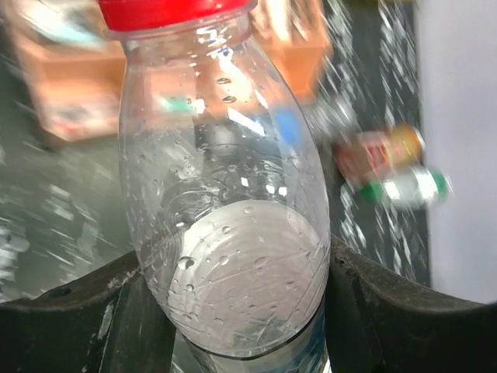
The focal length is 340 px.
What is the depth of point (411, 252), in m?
0.66
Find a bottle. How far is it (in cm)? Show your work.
Position in the image: (417, 186)
Edge pixels: (377, 203), (445, 176)
Size in pixels = √((445 − 377)² + (203 − 176)²) = 73 px
Actual size ≈ 13.4 cm
Distance from the camera = focal length × actual size ÷ size in pixels = 340 × 13.4 ÷ 73 = 62.4 cm
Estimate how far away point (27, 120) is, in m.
0.32
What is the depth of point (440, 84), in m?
0.69
